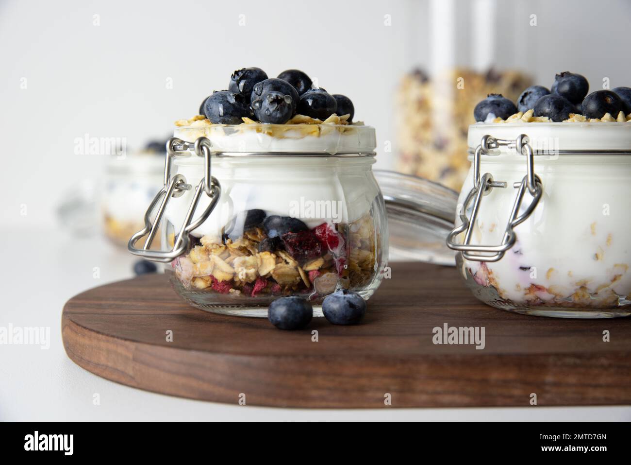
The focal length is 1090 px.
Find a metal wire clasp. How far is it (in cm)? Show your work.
Location: (486, 189)
Edges: (472, 259), (523, 134)
Apparent span = √((523 - 472)² + (259 - 134)²) = 135 px
True span ≈ 5.1 cm
Depth = focal length × true span / apparent span = 1090 × 5.1 / 135 = 41.2 cm
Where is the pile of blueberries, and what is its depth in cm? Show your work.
Location: (273, 99)
Edges: (204, 99), (349, 99)
Apparent span = 349 - 204 = 145 px
True span ≈ 5.5 cm
Depth = focal length × true span / apparent span = 1090 × 5.5 / 145 = 41.3 cm
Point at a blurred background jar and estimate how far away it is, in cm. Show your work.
Location: (130, 191)
Edges: (109, 239), (152, 141)
Apparent span = √((152 - 109)² + (239 - 141)²) = 107 px
True span ≈ 7.0 cm
Depth = focal length × true span / apparent span = 1090 × 7.0 / 107 = 71.3 cm
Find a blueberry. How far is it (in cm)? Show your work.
Location: (275, 88)
Edges: (253, 87), (299, 95)
Apparent span = √((299 - 253)² + (95 - 87)²) = 47 px
True span ≈ 1.7 cm
Depth = focal length × true span / apparent span = 1090 × 1.7 / 47 = 39.4 cm
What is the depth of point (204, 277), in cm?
41.3
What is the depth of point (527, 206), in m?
0.41
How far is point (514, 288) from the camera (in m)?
0.41
